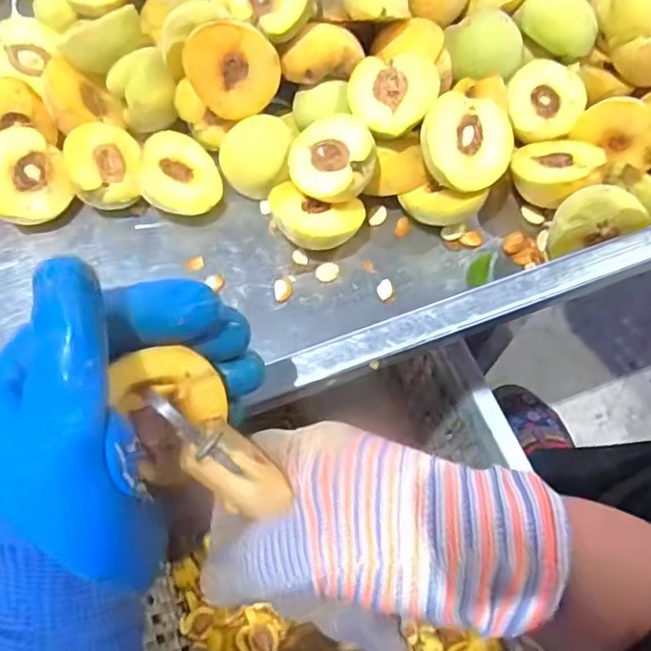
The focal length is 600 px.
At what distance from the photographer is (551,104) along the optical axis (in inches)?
16.71

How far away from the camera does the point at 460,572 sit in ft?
0.656

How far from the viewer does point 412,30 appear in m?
0.411

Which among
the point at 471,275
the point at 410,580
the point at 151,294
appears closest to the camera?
the point at 410,580

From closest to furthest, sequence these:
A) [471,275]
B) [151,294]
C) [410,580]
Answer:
[410,580] → [151,294] → [471,275]

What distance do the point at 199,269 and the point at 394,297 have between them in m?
0.134

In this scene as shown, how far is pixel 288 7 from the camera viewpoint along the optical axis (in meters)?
0.385

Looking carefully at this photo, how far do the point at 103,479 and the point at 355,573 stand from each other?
8.8 centimetres

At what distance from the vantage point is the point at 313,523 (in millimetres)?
210

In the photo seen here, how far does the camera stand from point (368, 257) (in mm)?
407

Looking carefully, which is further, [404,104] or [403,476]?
[404,104]

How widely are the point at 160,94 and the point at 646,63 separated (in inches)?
13.41

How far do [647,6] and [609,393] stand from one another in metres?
0.505

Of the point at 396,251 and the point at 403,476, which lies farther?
the point at 396,251

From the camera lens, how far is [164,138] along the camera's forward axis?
1.315ft

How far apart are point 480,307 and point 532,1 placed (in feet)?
0.857

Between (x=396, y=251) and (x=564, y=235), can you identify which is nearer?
(x=564, y=235)

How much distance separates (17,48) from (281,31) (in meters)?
0.204

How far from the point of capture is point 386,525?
0.202 meters

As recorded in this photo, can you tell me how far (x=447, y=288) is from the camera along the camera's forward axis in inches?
15.70

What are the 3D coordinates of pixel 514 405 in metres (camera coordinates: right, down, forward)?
(0.232, 0.098, 0.730)

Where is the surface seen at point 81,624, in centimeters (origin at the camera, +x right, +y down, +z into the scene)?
(-7.9, 9.7, 19.3)

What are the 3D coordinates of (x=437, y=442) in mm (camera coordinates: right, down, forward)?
(117, 122, 619)
